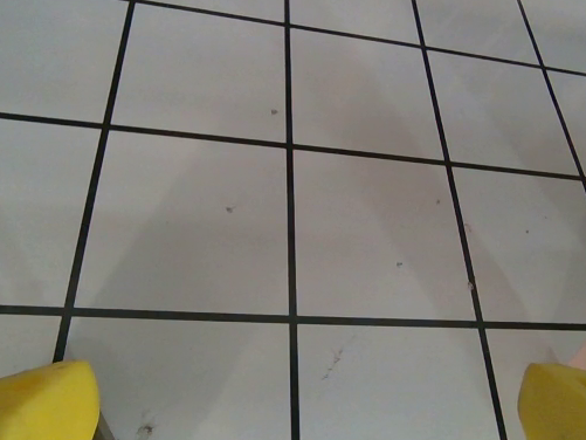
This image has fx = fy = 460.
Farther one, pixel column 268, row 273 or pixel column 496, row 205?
pixel column 496, row 205
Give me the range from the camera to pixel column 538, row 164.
0.299 m
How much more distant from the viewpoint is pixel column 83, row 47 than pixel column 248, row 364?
0.060 m
